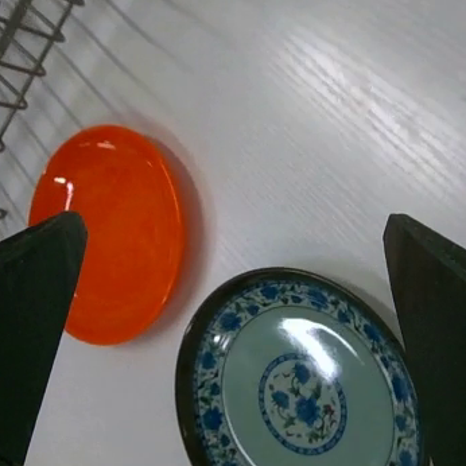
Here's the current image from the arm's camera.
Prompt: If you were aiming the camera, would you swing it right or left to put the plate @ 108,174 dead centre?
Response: Left.

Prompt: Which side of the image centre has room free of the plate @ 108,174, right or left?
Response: Right.

